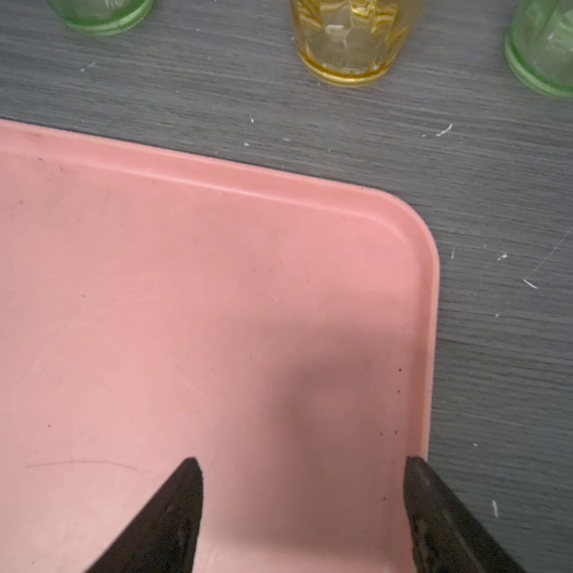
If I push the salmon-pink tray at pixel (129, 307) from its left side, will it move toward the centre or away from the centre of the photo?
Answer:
toward the centre
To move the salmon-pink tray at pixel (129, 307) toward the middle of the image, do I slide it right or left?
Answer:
right
